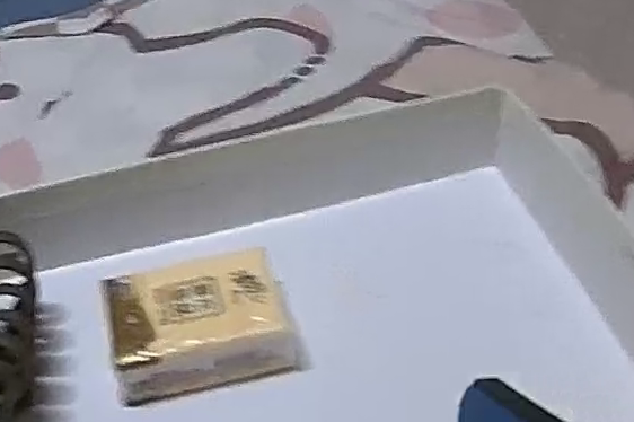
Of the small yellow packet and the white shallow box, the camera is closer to the small yellow packet.
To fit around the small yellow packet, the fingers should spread 2.9 in.
